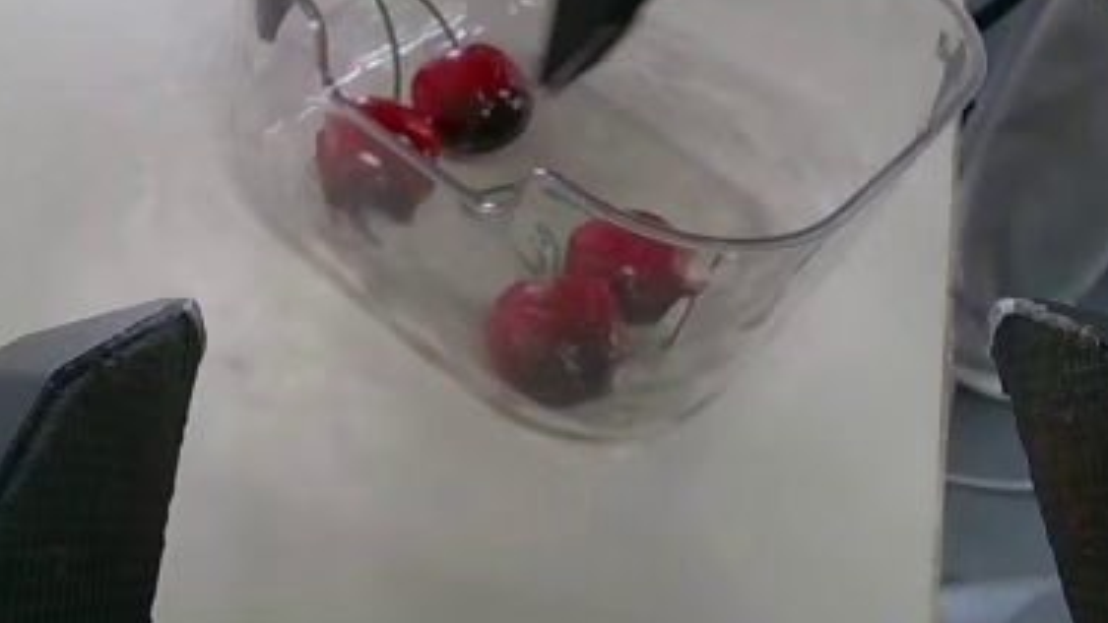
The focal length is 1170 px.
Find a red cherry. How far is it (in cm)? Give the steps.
Location: (554, 332)
Edges: (486, 342), (621, 342)
Apparent size = 621 - 486 = 135 px
Real size ≈ 3.1 cm
Distance = focal length × real size / apparent size = 1170 × 3.1 / 135 = 26.9 cm
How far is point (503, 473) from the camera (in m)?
0.253
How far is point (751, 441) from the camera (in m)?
0.277
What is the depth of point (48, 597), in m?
0.069
